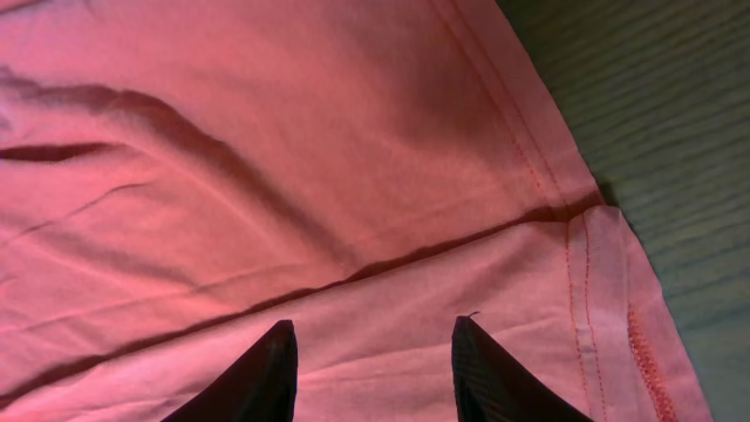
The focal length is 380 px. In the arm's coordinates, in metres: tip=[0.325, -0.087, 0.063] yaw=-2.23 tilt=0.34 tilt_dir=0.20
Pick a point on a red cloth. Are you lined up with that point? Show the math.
Red cloth: at (298, 160)
Where the gripper would land: (416, 255)
Gap right in the picture ≈ -0.055 m
Gap up in the picture ≈ 0.040 m
Picture right, in the arm's axes = (cos(yaw), sin(yaw)) = (cos(-2.23), sin(-2.23)) = (-0.612, -0.790)
Picture up, in the arm's axes = (-sin(yaw), cos(yaw)) = (0.790, -0.612)
Move = gap right × picture right + gap up × picture up = -0.055 × (-0.612, -0.790) + 0.040 × (0.790, -0.612) = (0.065, 0.019) m
New position = tip + move = (0.325, -0.087) + (0.065, 0.019) = (0.390, -0.068) m
Distance to move = √(0.065² + 0.019²) = 0.068 m
Lined up (within 0.02 m)? 0.068 ≥ 0.02, so no
